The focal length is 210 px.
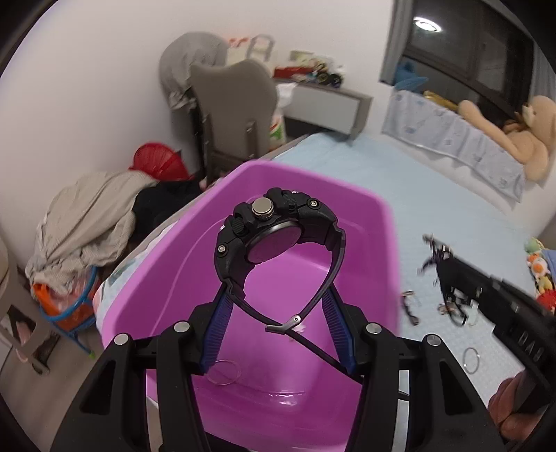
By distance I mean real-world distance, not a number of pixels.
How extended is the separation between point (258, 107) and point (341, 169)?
1.293 ft

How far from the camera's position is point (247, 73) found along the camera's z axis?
0.578 metres

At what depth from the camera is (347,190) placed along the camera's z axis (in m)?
0.327

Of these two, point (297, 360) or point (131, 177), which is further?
point (131, 177)

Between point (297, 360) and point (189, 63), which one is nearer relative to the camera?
point (297, 360)

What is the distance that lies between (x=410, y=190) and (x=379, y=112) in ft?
2.189

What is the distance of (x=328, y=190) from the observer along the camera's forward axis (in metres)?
0.338

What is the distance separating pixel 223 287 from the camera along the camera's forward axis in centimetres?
9.6

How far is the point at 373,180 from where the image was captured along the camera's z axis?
0.733 metres

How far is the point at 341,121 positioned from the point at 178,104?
0.836m

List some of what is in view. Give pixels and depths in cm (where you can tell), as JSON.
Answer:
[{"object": "thin ring", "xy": [225, 371]}, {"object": "purple tub", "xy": [350, 198], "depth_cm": 33.1}, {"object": "black wristwatch", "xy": [275, 229], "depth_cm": 10.1}]

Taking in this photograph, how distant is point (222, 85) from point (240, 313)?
790mm

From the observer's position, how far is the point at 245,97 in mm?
687

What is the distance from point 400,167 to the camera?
0.884 m

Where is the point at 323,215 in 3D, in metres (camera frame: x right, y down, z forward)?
(0.023, -0.009, 0.106)

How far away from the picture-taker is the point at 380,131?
1.134m

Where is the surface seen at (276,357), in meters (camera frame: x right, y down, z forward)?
(-0.004, 0.196, 0.293)

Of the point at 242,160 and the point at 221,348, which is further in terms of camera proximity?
the point at 242,160
